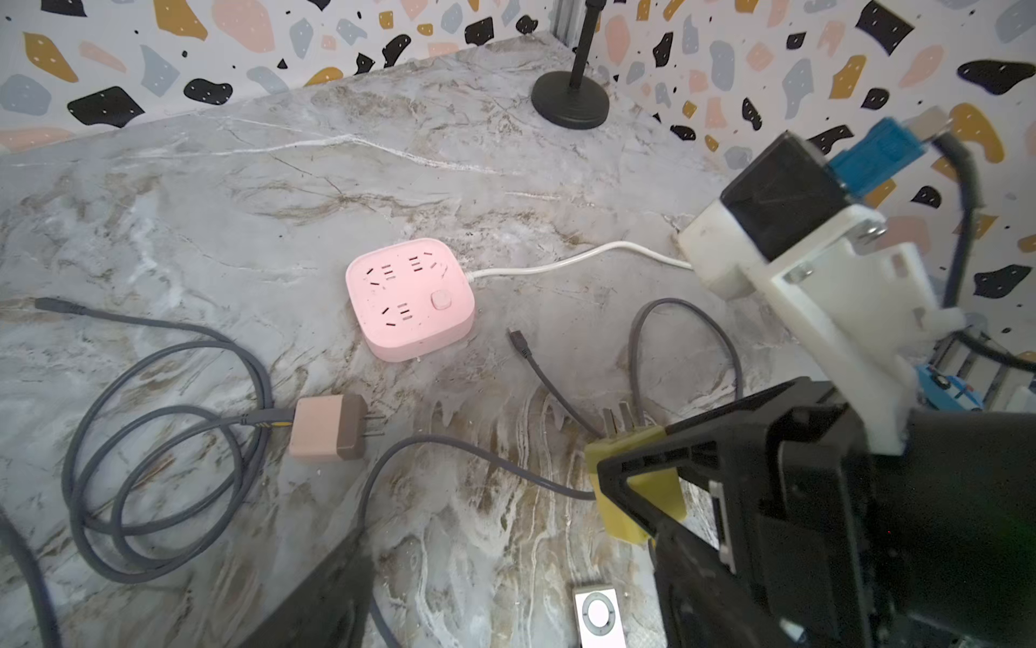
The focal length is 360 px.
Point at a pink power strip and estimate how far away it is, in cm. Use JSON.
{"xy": [412, 297], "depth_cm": 31.1}
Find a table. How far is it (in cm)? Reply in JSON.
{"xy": [223, 168], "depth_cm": 39.1}
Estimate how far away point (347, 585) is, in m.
0.079
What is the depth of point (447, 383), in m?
0.311
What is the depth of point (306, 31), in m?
0.465
